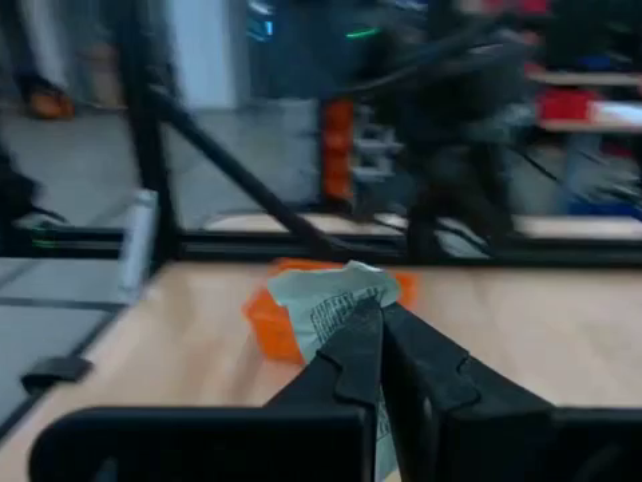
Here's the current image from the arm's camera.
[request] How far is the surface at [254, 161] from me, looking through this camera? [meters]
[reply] 3.583 meters.
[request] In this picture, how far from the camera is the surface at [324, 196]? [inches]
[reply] 101.2 inches.
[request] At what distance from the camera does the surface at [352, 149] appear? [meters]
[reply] 2.309 meters.
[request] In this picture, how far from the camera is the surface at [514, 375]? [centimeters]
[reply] 39.1 centimeters.
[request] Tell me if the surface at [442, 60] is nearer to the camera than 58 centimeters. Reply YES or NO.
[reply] YES.
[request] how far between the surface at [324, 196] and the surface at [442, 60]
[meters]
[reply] 2.309 meters.
